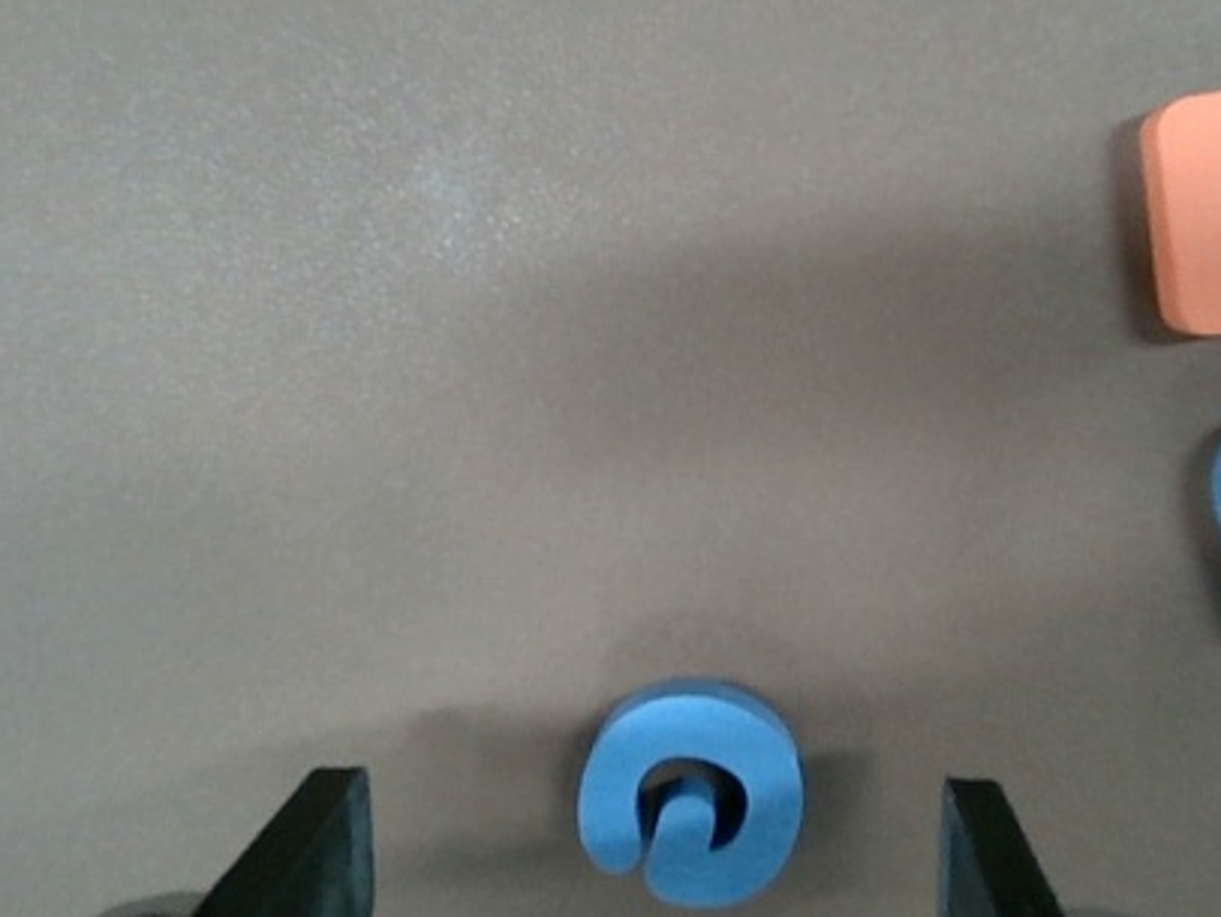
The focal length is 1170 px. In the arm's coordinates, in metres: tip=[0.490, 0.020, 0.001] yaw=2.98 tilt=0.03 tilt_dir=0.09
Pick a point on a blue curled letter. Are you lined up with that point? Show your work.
Blue curled letter: at (690, 726)
Where the gripper would land: (656, 843)
Gap right in the picture ~ 0.005 m
Gap up in the picture ~ 0.018 m
Picture right, in the arm's axes = (cos(yaw), sin(yaw)) = (cos(2.98), sin(2.98)) = (-0.987, 0.161)
Picture up, in the arm's axes = (-sin(yaw), cos(yaw)) = (-0.161, -0.987)
Move = gap right * picture right + gap up * picture up = 0.005 * (-0.987, 0.161) + 0.018 * (-0.161, -0.987) = (-0.008, -0.017) m
Goal = tip + move = (0.490, 0.020) + (-0.008, -0.017) = (0.482, 0.003) m
Length of the move = sqrt((-0.008)**2 + (-0.017)**2) = 0.019 m
Lined up (within 0.02 m)? 0.019 < 0.02, so yes
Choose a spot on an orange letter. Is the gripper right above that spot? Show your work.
Orange letter: at (1204, 214)
Where the gripper would land: (656, 843)
Gap right in the picture ~ 0.075 m
Gap up in the picture ~ 0.087 m
Picture right, in the arm's axes = (cos(yaw), sin(yaw)) = (cos(2.98), sin(2.98)) = (-0.987, 0.161)
Picture up, in the arm's axes = (-sin(yaw), cos(yaw)) = (-0.161, -0.987)
Move = gap right * picture right + gap up * picture up = 0.075 * (-0.987, 0.161) + 0.087 * (-0.161, -0.987) = (-0.088, -0.074) m
Goal = tip + move = (0.490, 0.020) + (-0.088, -0.074) = (0.402, -0.054) m
Length of the move = sqrt((-0.088)**2 + (-0.074)**2) = 0.115 m
Lined up (within 0.02 m)? 0.115 >= 0.02, so no
